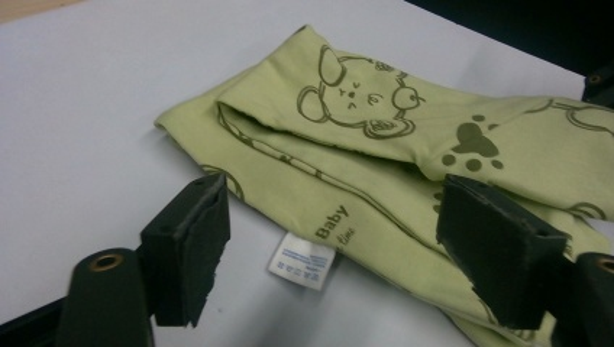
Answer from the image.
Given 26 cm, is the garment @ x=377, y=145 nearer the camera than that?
yes
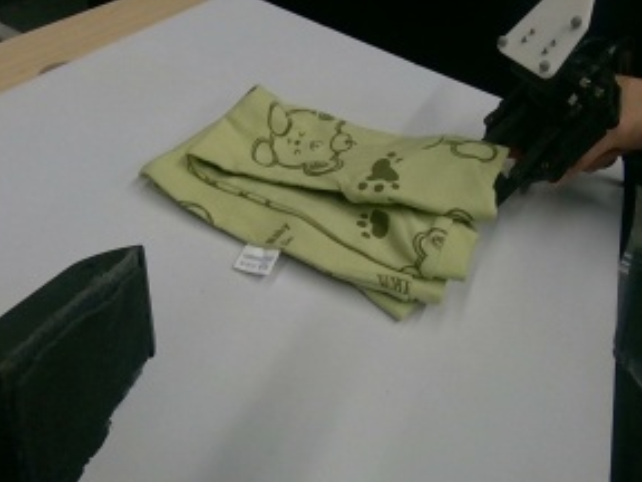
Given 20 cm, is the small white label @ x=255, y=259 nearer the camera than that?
no
